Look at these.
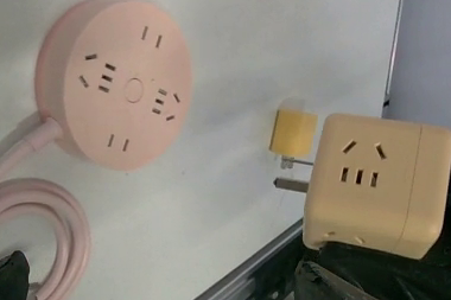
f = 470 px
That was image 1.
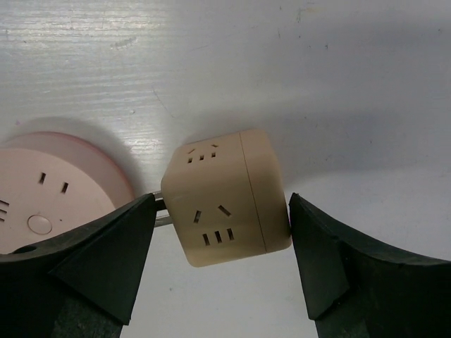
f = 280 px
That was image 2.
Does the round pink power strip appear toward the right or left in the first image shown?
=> Left.
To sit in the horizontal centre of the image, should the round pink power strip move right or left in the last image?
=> Right.
